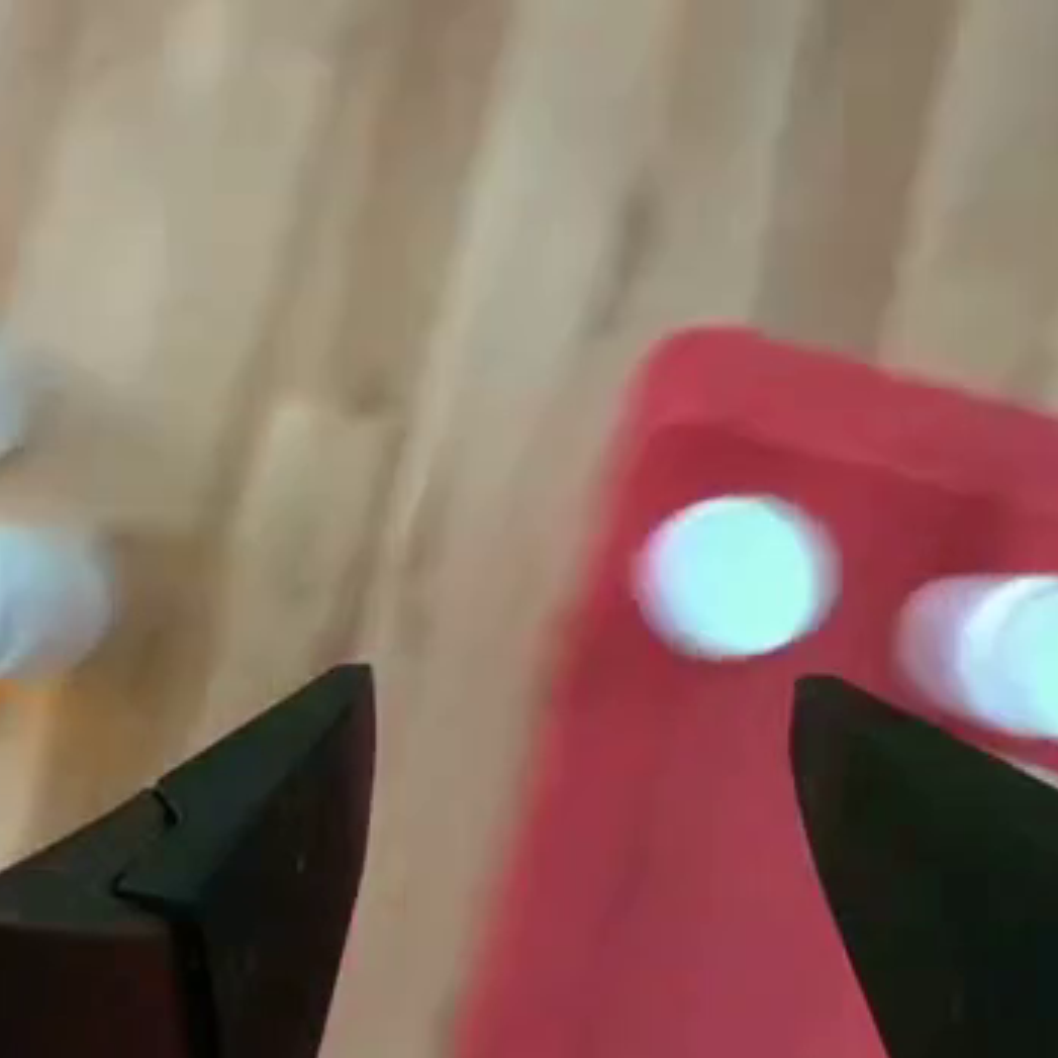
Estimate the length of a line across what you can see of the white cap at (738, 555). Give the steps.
True span ≈ 3.6 cm
Edges: (738, 498), (738, 656)
Span in pixels = 656 − 498 = 158 px
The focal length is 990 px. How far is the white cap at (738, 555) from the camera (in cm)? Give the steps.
Depth = focal length × true span ÷ span in pixels = 990 × 3.6 ÷ 158 = 22.6 cm
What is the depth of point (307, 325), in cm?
30.2
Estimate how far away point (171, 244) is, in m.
0.304
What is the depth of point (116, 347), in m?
0.304
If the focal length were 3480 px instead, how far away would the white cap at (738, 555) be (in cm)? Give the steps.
Depth = focal length × true span ÷ span in pixels = 3480 × 3.6 ÷ 158 = 79.3 cm
